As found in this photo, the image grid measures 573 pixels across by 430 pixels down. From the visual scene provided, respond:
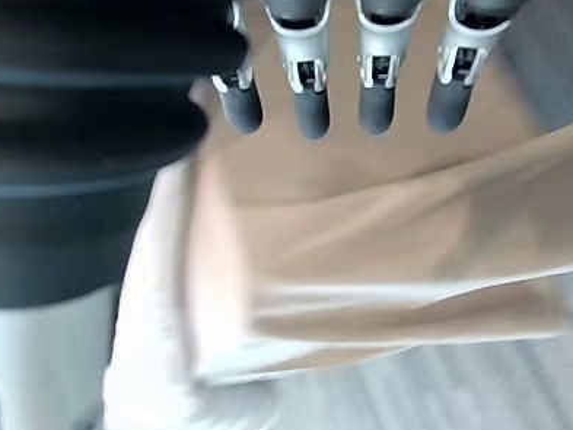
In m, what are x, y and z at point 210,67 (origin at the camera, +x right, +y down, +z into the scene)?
(-0.011, -0.021, 0.066)

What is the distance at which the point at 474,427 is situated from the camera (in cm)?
88.5

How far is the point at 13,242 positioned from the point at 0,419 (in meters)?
0.037

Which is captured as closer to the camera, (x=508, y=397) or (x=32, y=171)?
(x=32, y=171)

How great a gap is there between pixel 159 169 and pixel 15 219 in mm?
19

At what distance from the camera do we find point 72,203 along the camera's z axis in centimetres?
6.3

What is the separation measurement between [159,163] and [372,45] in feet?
0.308

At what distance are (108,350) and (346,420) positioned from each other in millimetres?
1346

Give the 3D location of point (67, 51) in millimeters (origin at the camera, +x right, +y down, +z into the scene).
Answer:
(-24, -18, 52)

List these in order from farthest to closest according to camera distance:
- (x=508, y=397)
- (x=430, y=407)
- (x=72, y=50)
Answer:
(x=430, y=407)
(x=508, y=397)
(x=72, y=50)

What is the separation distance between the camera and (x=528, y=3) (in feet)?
2.039

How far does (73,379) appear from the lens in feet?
0.269

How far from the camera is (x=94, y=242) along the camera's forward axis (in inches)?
2.66

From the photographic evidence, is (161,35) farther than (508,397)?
No

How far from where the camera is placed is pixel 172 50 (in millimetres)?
60

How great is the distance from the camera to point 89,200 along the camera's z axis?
0.209 ft

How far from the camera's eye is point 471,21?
4.74 inches

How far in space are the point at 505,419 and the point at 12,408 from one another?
0.919 m

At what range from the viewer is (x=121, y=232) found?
0.232 feet

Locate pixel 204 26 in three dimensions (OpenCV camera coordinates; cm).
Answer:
(-1.1, -2.5, 6.1)

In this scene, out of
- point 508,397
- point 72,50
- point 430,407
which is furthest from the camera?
point 430,407

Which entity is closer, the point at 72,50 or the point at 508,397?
the point at 72,50

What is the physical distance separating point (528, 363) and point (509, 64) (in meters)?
0.481
